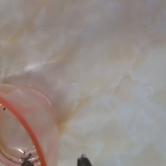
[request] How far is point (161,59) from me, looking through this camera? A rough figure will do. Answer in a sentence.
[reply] Point (161,59) lies at roughly 178 mm from the camera.
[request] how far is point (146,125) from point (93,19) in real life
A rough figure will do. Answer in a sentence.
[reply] The Euclidean distance from point (93,19) to point (146,125) measures 88 mm.
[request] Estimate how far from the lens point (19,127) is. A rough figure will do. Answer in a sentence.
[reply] Looking through the camera, point (19,127) is about 189 mm away.
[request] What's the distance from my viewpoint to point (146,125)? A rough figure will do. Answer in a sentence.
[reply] The distance between the lens and point (146,125) is 183 mm.
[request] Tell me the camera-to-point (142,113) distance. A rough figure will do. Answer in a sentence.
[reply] The estimated depth of point (142,113) from the camera is 182 mm.
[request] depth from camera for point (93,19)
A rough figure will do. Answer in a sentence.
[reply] From the lens, point (93,19) is about 178 mm away.
